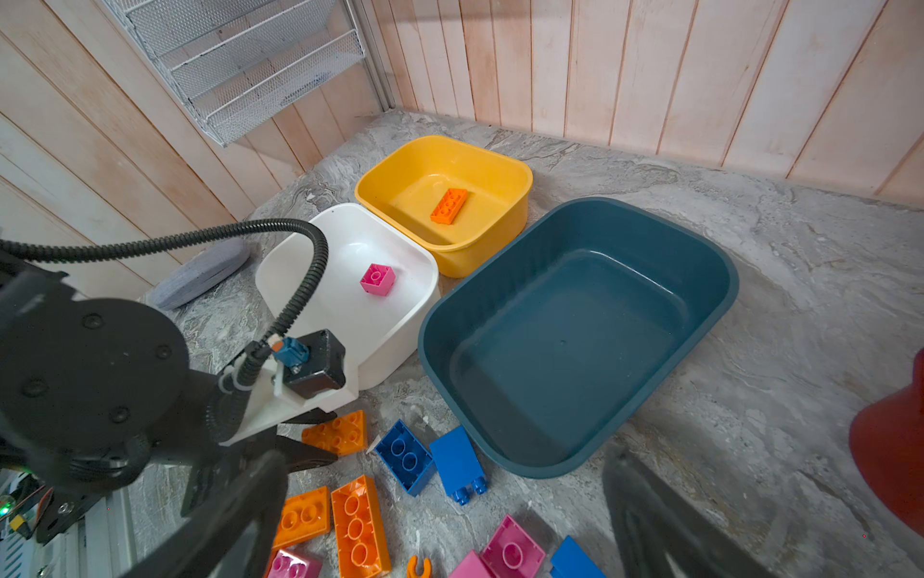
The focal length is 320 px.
Please identify which of the blue brick at pixel x=402, y=452 and the yellow tub at pixel x=402, y=189 is nearest the camera.
(A) the blue brick (B) the yellow tub
-> A
What is the maximum extent of the blue brick at pixel x=402, y=452?
(A) 6.8 in (B) 3.7 in (C) 2.1 in
-> C
what is distance of the dark teal tub at pixel x=556, y=338 to the camera
(A) 12.5 in (B) 6.9 in
-> A
